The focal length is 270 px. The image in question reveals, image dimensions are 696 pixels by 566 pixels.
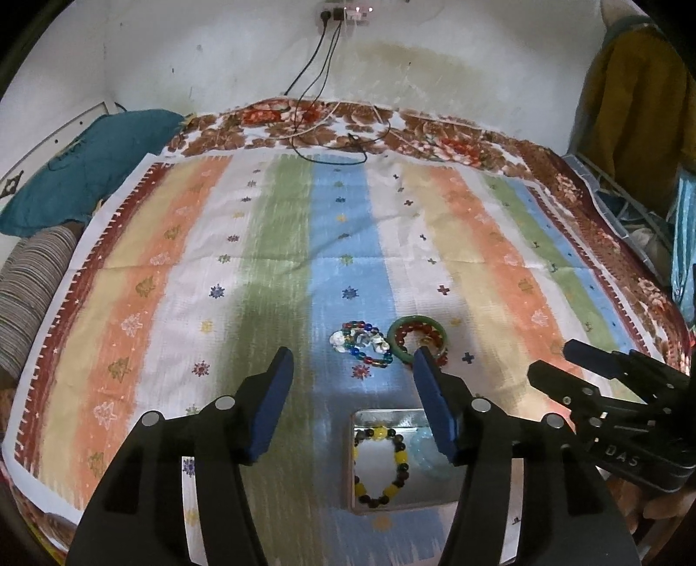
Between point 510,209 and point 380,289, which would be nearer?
point 380,289

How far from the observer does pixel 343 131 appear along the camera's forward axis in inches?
29.13

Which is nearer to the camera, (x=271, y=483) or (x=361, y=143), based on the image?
(x=271, y=483)

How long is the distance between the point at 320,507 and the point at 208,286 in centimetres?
31.2

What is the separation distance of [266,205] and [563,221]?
88.9 centimetres

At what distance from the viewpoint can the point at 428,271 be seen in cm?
41.1

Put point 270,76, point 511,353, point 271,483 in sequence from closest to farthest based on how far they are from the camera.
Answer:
point 271,483, point 511,353, point 270,76

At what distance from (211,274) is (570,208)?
1148 mm

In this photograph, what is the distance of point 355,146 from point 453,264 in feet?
1.601

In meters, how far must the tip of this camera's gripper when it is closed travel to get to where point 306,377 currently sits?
0.171

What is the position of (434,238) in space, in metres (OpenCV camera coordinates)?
(0.149, -0.088, 0.466)

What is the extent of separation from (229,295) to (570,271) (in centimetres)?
70.9

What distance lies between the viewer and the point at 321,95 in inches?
30.25

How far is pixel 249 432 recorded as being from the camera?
6.8cm

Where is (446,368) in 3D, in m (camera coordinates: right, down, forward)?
(0.117, 0.100, 0.307)

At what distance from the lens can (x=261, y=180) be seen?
529 millimetres

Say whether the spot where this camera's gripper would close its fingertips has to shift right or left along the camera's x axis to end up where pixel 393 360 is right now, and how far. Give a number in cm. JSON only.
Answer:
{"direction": "right", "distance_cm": 4.9}

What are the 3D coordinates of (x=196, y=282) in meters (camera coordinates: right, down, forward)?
(-0.226, -0.007, 0.340)

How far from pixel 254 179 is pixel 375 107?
553mm

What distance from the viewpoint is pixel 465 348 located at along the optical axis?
32.7cm

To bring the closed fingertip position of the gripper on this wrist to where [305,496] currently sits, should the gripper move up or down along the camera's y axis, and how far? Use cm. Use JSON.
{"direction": "down", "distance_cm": 16.3}

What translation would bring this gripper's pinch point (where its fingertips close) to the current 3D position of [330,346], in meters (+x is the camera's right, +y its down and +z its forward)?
(-0.026, 0.036, 0.181)

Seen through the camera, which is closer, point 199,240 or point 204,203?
point 199,240

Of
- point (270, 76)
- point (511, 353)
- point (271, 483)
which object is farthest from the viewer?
point (270, 76)

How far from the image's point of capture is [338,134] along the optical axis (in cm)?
72.7

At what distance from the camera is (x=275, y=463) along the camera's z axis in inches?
8.31

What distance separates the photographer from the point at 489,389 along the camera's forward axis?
0.953ft
